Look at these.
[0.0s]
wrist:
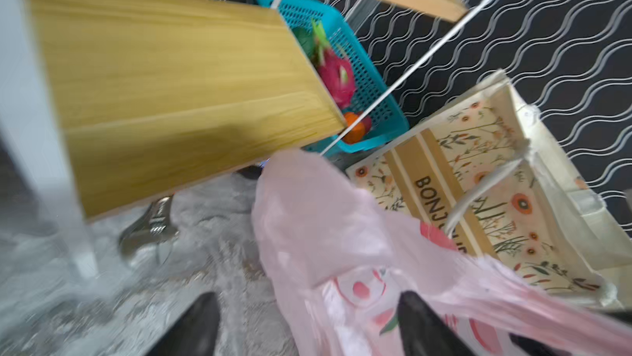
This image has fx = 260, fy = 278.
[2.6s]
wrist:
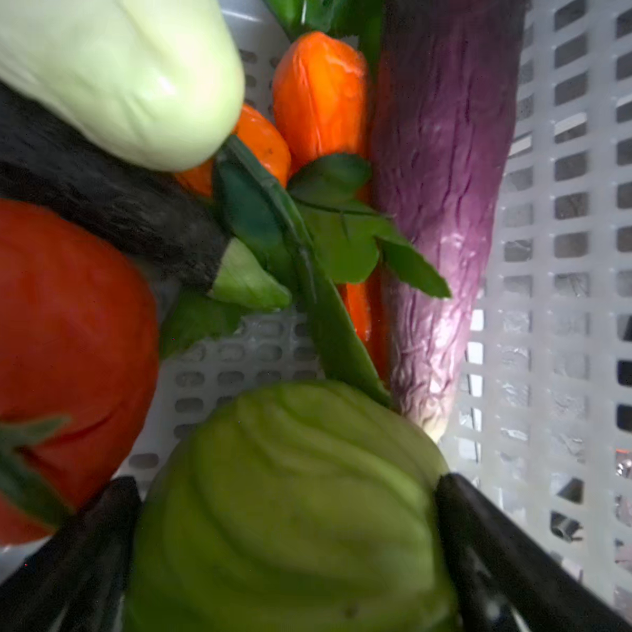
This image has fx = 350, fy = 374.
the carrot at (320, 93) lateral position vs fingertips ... right by 1 cm
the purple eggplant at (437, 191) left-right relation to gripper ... right
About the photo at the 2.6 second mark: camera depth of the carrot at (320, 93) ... 11 cm
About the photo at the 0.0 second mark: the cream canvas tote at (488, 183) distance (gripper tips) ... 37 cm
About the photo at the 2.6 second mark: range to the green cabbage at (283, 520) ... 7 cm
